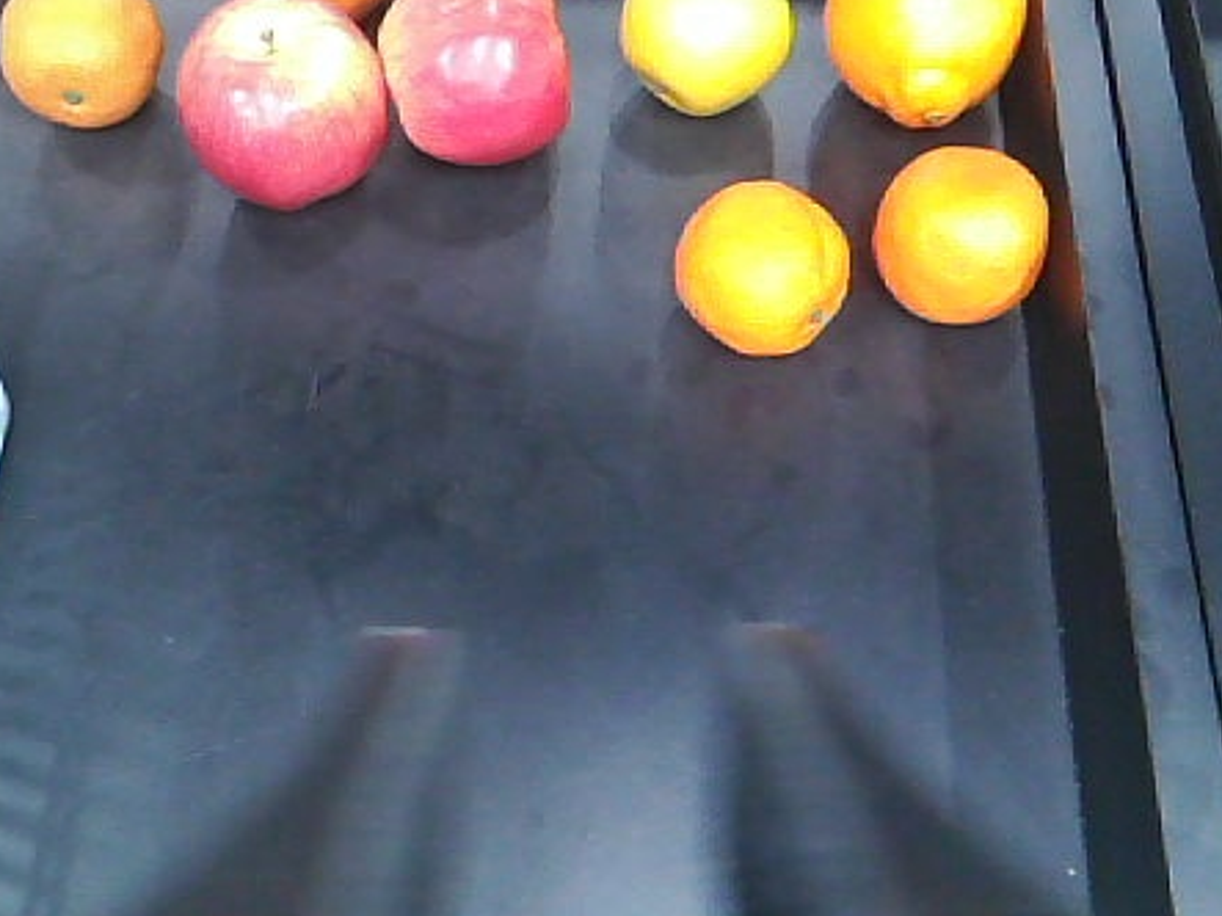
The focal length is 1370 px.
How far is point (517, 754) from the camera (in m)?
0.437
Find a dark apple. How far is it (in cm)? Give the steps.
Pixel: (473, 48)
Edges: (387, 84), (564, 39)
Size in pixels = √((564 − 387)² + (84 − 39)²) = 183 px
True size ≈ 8.2 cm
Distance from the camera = focal length × true size / size in pixels = 1370 × 8.2 / 183 = 61.4 cm
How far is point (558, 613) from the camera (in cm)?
54.1
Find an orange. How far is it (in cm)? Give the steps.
Pixel: (958, 241)
Edges: (959, 147), (959, 321)
Size in pixels = 321 − 147 = 174 px
True size ≈ 7.3 cm
Distance from the camera = focal length × true size / size in pixels = 1370 × 7.3 / 174 = 57.5 cm
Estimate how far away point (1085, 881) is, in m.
0.487
